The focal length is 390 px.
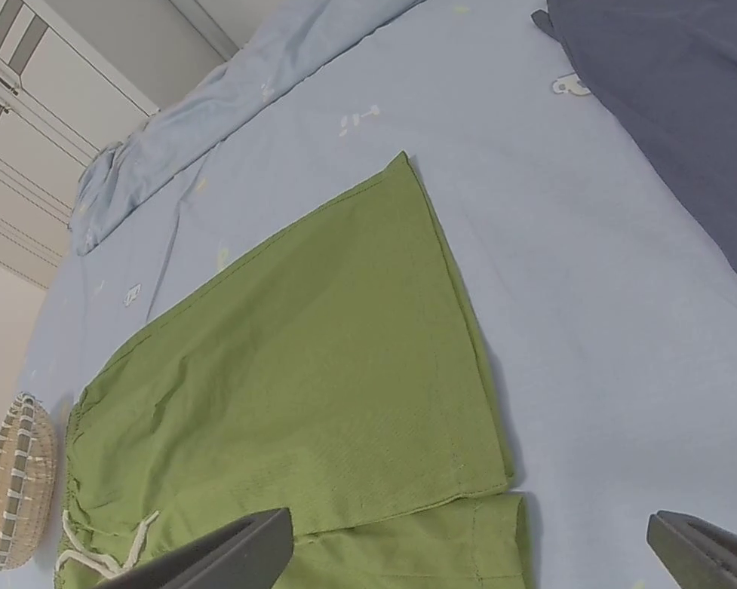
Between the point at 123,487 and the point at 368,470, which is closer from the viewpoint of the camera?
the point at 368,470

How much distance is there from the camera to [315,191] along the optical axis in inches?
14.73

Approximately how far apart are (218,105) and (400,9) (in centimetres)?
35.4

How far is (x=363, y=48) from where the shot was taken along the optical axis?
1.743 feet

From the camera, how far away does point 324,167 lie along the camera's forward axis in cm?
39.0

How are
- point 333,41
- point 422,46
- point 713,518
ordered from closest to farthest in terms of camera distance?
1. point 713,518
2. point 422,46
3. point 333,41

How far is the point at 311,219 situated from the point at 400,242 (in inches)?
4.30

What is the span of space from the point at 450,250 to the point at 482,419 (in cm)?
11.4

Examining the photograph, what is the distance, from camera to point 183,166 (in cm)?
71.1

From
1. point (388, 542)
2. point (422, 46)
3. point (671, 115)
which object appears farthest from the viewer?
point (422, 46)

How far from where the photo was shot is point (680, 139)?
17.9 cm

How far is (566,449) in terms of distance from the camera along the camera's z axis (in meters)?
0.15

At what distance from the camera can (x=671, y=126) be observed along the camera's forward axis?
0.613 feet

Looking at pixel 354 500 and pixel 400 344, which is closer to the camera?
pixel 354 500

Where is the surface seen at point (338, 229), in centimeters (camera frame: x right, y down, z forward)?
(-2.5, -5.1, 31.7)

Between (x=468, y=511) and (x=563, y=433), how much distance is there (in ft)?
0.18

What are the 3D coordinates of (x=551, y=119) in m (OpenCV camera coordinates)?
(0.127, -0.131, 0.254)

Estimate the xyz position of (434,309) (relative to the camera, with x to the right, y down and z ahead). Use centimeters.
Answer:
(3.8, 0.9, 22.6)

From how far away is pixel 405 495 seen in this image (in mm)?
169

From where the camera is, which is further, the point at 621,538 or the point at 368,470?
the point at 368,470

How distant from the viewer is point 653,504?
0.12m

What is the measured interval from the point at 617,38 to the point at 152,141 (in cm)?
89.4

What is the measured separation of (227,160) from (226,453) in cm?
45.7
